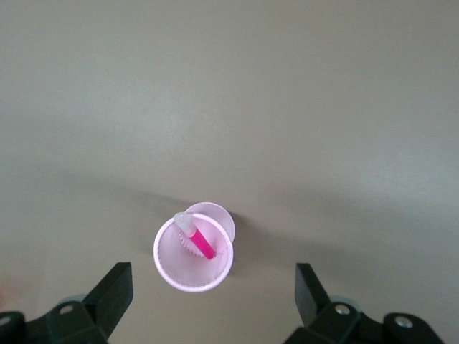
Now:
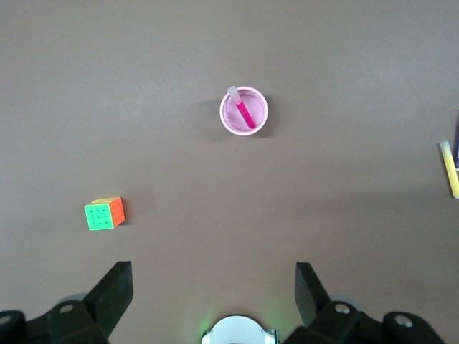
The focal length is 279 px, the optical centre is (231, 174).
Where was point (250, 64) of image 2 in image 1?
[235, 162]
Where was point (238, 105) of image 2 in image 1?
[188, 235]
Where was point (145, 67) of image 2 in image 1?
[82, 113]
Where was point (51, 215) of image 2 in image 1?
out of view
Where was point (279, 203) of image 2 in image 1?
out of view
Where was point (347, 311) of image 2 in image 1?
on the gripper
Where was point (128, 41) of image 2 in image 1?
[70, 68]
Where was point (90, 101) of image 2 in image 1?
out of view
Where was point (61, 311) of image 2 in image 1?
on the gripper
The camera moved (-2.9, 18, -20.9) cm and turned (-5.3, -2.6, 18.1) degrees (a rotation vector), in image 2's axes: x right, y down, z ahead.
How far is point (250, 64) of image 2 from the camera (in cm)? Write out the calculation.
In image 1: (235, 162)
Lens distortion: small
Without the rotation = (235, 162) rotated by (5.3, 2.6, -18.1) degrees = (240, 134)
Parallax in y = 134 - 64 = 70 px
Pixels from centre = 134 - 174 = -40 px
Depth = (focal length * move down - pixels from centre * move ahead) / parallax = (279 * 18 - (-40) * (-20.9)) / 70 = (5022 - 836) / 70 = 4186 / 70 = 59.8 cm
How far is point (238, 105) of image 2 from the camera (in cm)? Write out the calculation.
In image 1: (188, 235)
Lens distortion: small
Without the rotation = (188, 235) rotated by (5.3, 2.6, -18.1) degrees = (218, 217)
Parallax in y = 217 - 105 = 112 px
Pixels from centre = 217 - 174 = 43 px
Depth = (focal length * move down - pixels from centre * move ahead) / parallax = (279 * 18 - 43 * (-20.9)) / 112 = (5022 - (-898.7)) / 112 = 5920.7 / 112 = 52.9 cm
